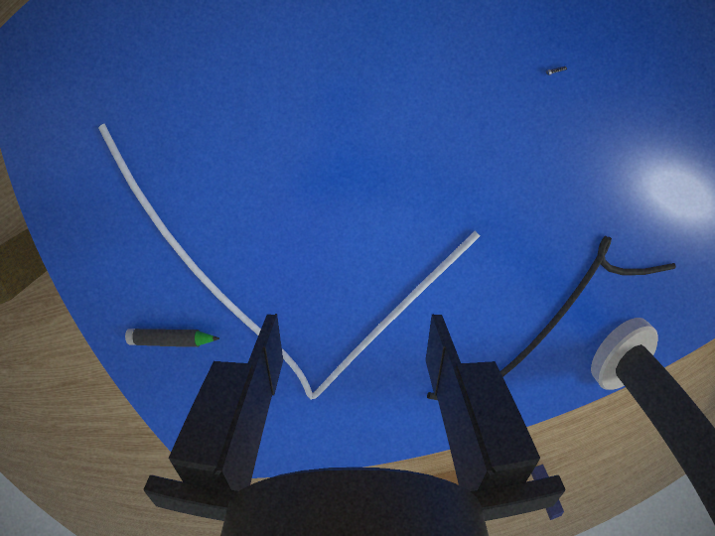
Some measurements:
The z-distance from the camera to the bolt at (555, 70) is 190mm.
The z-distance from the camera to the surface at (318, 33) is 182mm.
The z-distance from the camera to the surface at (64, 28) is 154mm.
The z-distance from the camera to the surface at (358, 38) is 184mm.
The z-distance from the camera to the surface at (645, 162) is 222mm.
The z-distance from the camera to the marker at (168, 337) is 259mm.
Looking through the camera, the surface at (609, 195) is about 235mm away.
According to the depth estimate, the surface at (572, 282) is 269mm from the camera.
